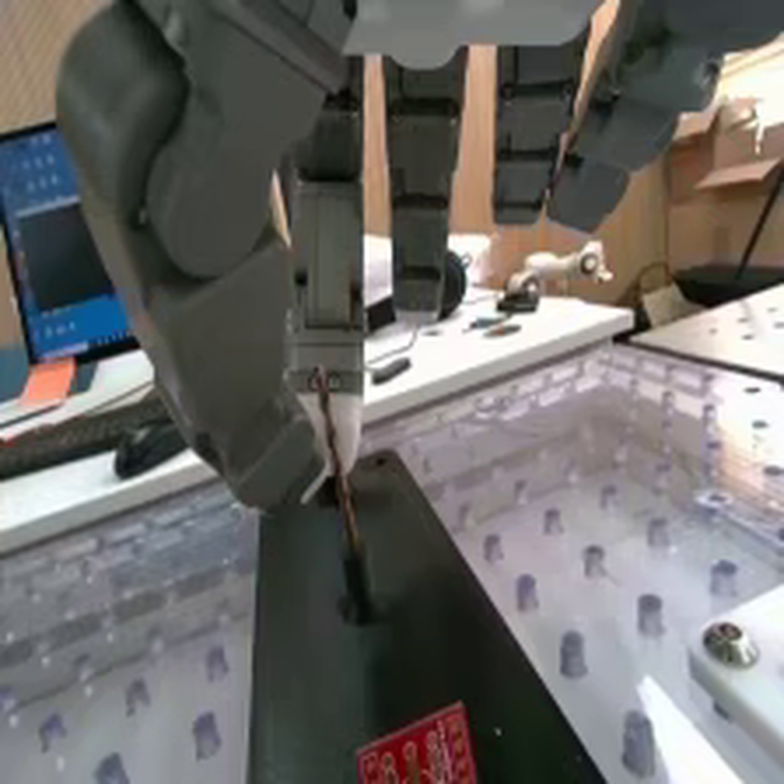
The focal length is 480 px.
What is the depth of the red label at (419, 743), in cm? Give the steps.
True span ≈ 1.6 cm
Edges: (372, 743), (467, 743)
Span in the image = 467 − 372 = 95 px
Depth = focal length × true span / span in the image = 480 × 1.6 / 95 = 8.1 cm
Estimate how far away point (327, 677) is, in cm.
12.4
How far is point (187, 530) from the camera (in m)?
0.243
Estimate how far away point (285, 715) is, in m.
0.117
